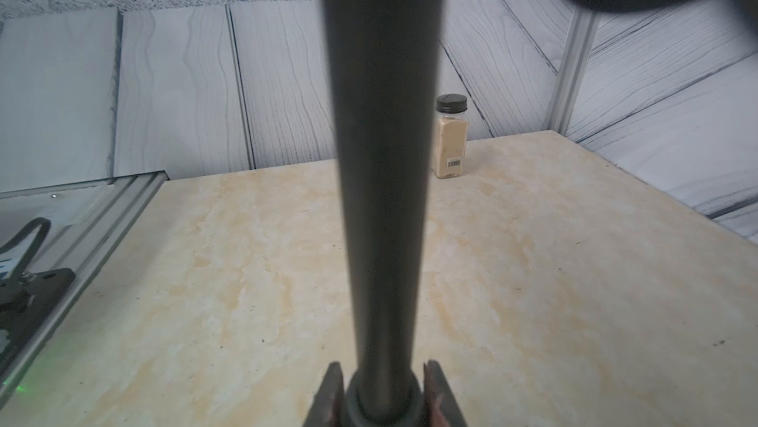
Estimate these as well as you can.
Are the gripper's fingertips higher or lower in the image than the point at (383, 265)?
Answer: lower
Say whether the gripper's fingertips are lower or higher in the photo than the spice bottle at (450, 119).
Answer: lower
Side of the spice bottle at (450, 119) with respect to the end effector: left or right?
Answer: right
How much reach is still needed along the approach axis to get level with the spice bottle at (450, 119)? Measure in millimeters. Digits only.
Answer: 347
